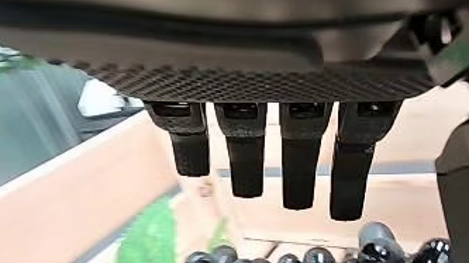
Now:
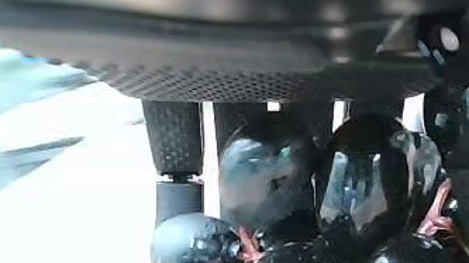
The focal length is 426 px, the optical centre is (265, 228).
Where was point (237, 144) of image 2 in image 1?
moved
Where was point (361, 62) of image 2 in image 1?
on the gripper
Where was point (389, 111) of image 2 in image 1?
on the gripper
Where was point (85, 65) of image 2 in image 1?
on the gripper
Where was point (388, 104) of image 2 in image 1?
on the gripper
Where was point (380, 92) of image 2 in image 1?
on the gripper
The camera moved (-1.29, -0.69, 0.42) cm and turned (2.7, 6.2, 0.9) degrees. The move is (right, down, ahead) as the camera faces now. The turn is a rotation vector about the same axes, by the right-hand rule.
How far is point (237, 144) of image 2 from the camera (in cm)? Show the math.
Match in image 1: it moved, so can't triangulate
Depth ≈ 9.9 cm
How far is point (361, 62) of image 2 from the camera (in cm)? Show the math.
Match in image 1: it moves with the camera, so can't triangulate
Depth ≈ 6.8 cm
